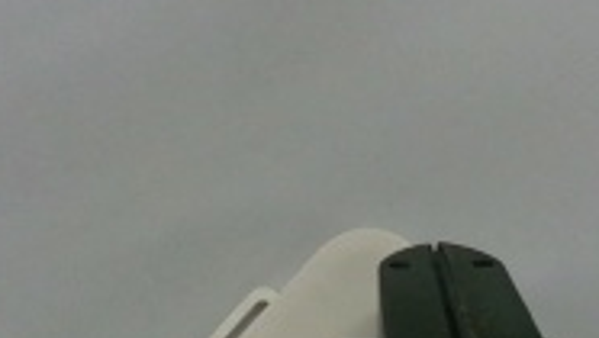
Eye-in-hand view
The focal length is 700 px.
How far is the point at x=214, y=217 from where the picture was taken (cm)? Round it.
~16 cm
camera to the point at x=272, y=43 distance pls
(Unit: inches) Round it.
~7 in
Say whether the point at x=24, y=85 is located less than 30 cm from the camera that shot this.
Yes
